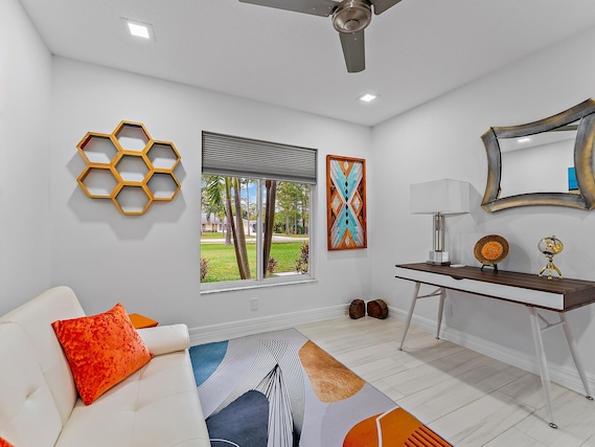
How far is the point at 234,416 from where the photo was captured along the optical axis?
6.04 ft

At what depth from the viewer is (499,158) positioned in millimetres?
2590

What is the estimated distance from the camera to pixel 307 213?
12.4 ft

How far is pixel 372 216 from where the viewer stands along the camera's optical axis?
13.2ft

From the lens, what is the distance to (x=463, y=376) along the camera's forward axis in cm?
230

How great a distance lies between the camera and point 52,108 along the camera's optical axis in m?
2.43

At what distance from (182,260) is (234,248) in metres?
0.63

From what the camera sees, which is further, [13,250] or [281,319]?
[281,319]

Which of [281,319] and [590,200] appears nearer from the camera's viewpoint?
[590,200]

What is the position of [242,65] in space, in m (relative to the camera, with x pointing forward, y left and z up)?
(2.57, 0.48, 1.37)

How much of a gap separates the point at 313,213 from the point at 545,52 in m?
2.54

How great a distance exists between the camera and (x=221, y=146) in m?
3.10

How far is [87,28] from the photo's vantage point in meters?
2.13

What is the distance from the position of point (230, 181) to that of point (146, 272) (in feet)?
4.16

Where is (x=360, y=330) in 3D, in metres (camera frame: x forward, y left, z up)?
(3.30, -0.70, -1.19)

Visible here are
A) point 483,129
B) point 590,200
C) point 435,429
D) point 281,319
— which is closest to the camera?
point 435,429

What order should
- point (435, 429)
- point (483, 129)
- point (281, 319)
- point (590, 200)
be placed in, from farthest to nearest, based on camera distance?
point (281, 319), point (483, 129), point (590, 200), point (435, 429)

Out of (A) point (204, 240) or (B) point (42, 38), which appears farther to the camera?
(A) point (204, 240)

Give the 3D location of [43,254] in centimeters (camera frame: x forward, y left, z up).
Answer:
(227, 194, -24)

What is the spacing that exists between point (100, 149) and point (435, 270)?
3075mm

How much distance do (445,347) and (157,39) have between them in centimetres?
362

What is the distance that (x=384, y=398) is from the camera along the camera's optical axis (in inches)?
79.4

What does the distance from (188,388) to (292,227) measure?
2425mm
